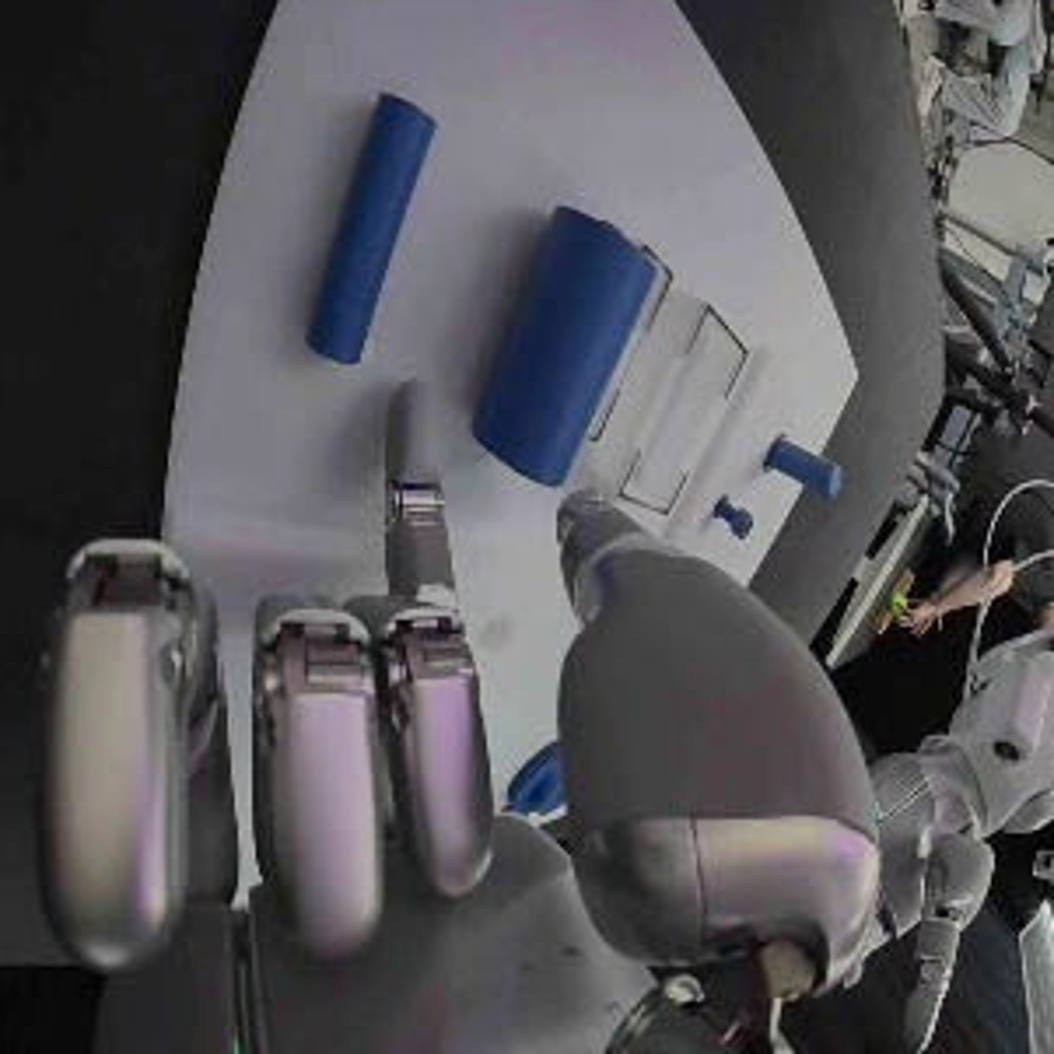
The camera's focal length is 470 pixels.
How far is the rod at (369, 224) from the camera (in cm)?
8.7
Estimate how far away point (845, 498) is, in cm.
41.3
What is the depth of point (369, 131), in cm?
8.7
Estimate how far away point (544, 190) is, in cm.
12.1
